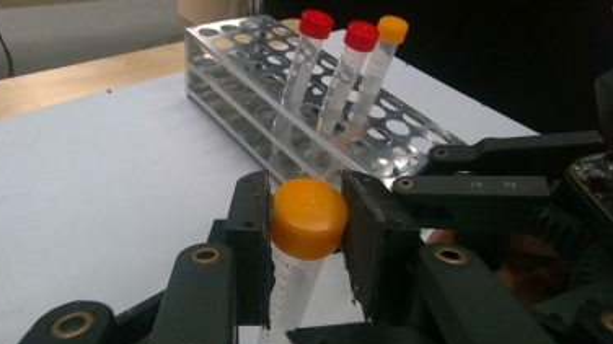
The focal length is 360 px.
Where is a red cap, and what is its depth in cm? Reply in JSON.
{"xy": [315, 26], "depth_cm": 22.6}
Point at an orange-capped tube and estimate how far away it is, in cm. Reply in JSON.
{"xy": [310, 209], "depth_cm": 10.4}
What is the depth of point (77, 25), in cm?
187.3
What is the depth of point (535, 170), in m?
0.126
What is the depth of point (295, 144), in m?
0.275
